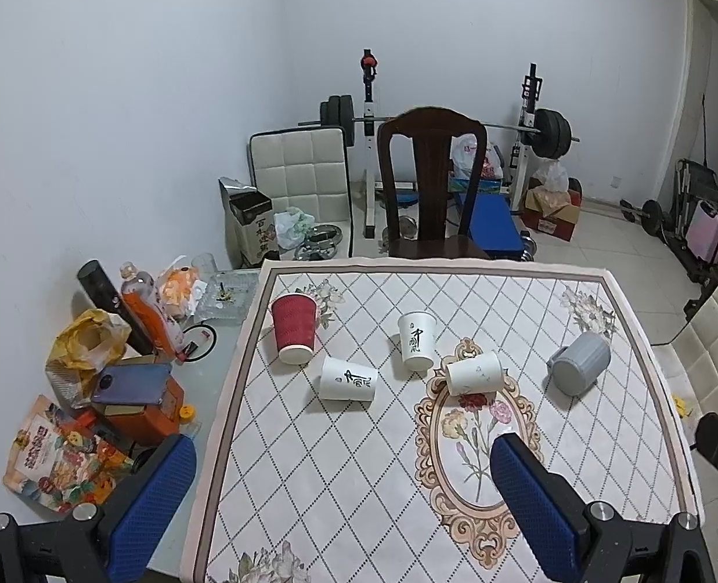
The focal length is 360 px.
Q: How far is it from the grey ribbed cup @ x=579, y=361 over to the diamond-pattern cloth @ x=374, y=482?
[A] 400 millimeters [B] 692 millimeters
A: [A] 400 millimeters
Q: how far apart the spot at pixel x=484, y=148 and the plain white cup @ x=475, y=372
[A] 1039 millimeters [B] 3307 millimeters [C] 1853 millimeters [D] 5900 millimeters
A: [A] 1039 millimeters
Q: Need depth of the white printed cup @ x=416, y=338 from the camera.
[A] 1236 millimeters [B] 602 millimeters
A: [B] 602 millimeters
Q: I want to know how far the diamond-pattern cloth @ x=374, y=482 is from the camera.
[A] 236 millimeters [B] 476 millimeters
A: [B] 476 millimeters
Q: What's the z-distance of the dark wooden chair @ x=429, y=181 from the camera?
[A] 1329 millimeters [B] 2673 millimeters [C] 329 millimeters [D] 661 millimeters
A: [A] 1329 millimeters
